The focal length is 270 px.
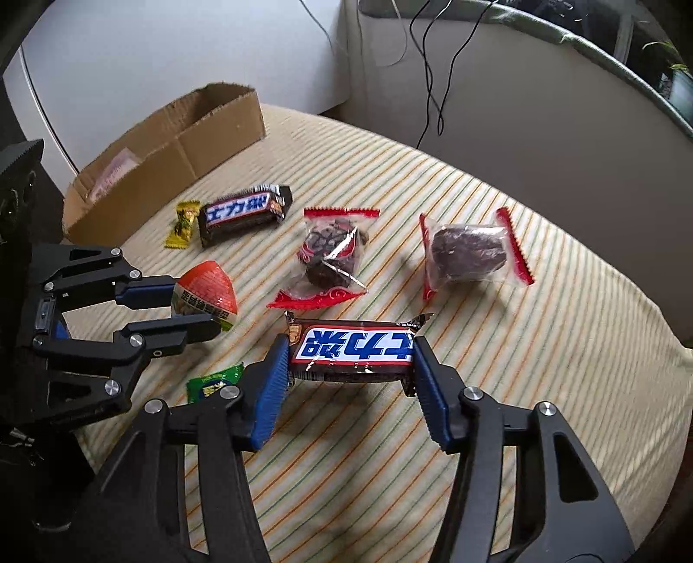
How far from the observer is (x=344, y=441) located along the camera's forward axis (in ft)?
0.40

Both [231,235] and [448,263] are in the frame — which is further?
[231,235]

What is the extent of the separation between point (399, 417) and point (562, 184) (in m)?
0.53

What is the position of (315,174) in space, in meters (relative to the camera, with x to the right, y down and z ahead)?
(-0.031, -0.090, 0.232)

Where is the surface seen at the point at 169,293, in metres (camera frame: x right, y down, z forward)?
(-0.104, 0.012, 0.130)

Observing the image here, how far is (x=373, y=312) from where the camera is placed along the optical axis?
6.37 inches

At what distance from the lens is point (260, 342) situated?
0.507 ft

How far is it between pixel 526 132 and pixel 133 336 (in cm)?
59.3

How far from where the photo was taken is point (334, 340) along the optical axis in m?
0.11

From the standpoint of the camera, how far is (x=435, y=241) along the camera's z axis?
0.505 ft

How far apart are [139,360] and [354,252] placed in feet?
0.43

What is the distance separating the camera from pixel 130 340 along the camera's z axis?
9.1 centimetres

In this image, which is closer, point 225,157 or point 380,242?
point 380,242

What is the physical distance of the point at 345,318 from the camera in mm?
160

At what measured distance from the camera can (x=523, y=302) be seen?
6.13 inches

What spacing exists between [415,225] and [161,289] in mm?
178

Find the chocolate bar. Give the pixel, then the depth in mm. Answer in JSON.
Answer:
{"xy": [352, 353], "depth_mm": 109}

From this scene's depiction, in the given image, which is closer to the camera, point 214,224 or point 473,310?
point 473,310
